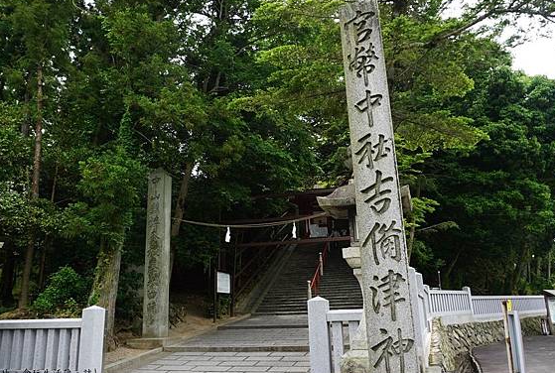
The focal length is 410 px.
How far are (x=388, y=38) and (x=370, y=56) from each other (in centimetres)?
247

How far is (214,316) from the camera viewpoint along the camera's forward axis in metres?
13.0

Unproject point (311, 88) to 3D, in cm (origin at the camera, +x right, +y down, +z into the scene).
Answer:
(62, -179, 761)

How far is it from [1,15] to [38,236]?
5586mm

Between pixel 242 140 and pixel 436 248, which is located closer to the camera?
pixel 242 140

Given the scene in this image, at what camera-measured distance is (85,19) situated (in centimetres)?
1155

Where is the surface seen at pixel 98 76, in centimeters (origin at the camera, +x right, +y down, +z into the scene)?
(-438, -269, 1017)

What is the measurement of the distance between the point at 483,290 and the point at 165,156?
16.3 meters

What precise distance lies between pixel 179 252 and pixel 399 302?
9.86 meters

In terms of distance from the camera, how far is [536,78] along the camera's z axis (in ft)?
54.0

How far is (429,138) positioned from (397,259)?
4.37 m

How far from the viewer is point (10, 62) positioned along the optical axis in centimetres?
1132

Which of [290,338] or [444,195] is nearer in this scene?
[290,338]

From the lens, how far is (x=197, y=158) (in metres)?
11.1

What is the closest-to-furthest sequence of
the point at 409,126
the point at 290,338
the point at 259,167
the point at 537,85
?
the point at 409,126, the point at 290,338, the point at 259,167, the point at 537,85

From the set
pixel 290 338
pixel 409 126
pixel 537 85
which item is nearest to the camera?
pixel 409 126

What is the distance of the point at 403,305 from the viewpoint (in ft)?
13.9

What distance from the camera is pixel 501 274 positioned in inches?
759

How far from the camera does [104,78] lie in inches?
399

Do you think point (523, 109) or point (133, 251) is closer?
point (133, 251)

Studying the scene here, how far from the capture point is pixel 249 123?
13.6 m

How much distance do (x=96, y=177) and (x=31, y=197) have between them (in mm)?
2383

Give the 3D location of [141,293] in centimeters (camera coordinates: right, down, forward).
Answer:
(-369, 290, 1126)
